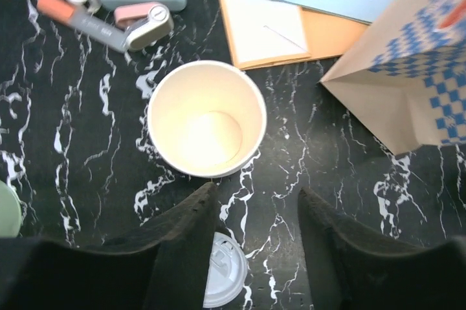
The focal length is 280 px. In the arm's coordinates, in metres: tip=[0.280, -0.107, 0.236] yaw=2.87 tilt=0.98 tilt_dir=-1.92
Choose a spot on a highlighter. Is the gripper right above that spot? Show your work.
Highlighter: at (101, 30)
Spot straight below the gripper: (237, 188)
Gap right in the picture: about -0.175 m
Gap up in the picture: about 0.197 m
Picture right, in the arm's axes = (cos(yaw), sin(yaw)) = (cos(2.87), sin(2.87)) = (-0.963, 0.268)
Picture up, in the arm's axes = (-sin(yaw), cos(yaw)) = (-0.268, -0.963)
Move = gap right * picture right + gap up * picture up = -0.175 * (-0.963, 0.268) + 0.197 * (-0.268, -0.963) = (0.116, -0.237) m
New position = tip + move = (0.280, -0.107) + (0.116, -0.237) = (0.396, -0.344) m
Length of the move = sqrt(0.116^2 + (-0.237)^2) = 0.264 m
Lined up (within 0.02 m)? 0.264 >= 0.02, so no
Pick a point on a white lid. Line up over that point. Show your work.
White lid: at (226, 277)
Spot straight below the gripper: (237, 188)
Gap right in the picture: about -0.012 m
Gap up in the picture: about -0.112 m
Picture right, in the arm's axes = (cos(yaw), sin(yaw)) = (cos(2.87), sin(2.87)) = (-0.963, 0.268)
Picture up, in the arm's axes = (-sin(yaw), cos(yaw)) = (-0.268, -0.963)
Move = gap right * picture right + gap up * picture up = -0.012 * (-0.963, 0.268) + (-0.112) * (-0.268, -0.963) = (0.042, 0.105) m
New position = tip + move = (0.280, -0.107) + (0.042, 0.105) = (0.322, -0.002) m
Length of the move = sqrt(0.042^2 + 0.105^2) = 0.113 m
Lined up already (within 0.02 m)? 0.113 >= 0.02, so no
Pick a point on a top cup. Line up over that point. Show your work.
Top cup: at (206, 106)
Spot straight below the gripper: (237, 188)
Gap right in the picture: about -0.038 m
Gap up in the picture: about 0.087 m
Picture right, in the arm's axes = (cos(yaw), sin(yaw)) = (cos(2.87), sin(2.87)) = (-0.963, 0.268)
Picture up, in the arm's axes = (-sin(yaw), cos(yaw)) = (-0.268, -0.963)
Move = gap right * picture right + gap up * picture up = -0.038 * (-0.963, 0.268) + 0.087 * (-0.268, -0.963) = (0.013, -0.094) m
New position = tip + move = (0.280, -0.107) + (0.013, -0.094) = (0.293, -0.201) m
Length of the move = sqrt(0.013^2 + (-0.094)^2) = 0.095 m
Lined up already (within 0.02 m)? 0.095 >= 0.02, so no
